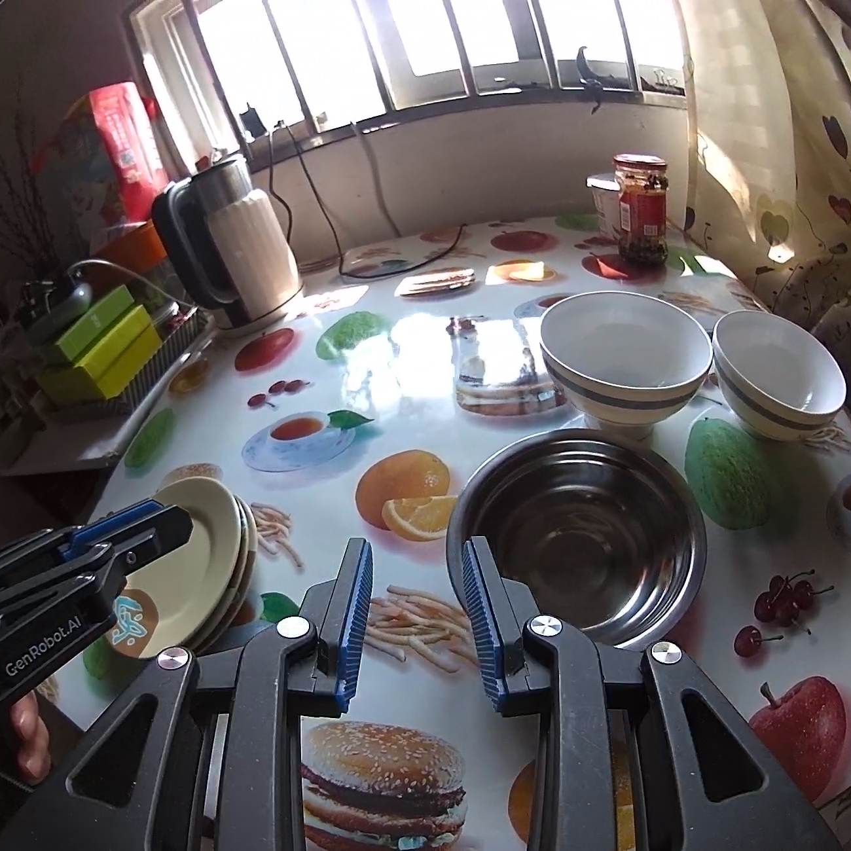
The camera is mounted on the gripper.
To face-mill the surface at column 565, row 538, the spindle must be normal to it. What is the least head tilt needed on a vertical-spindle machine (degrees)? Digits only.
15

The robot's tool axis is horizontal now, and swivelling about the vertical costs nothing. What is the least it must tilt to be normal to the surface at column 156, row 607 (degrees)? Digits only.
85

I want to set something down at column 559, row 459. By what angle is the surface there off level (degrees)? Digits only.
41

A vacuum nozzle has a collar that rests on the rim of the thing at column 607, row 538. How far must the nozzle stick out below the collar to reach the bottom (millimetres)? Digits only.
35

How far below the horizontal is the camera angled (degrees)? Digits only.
44

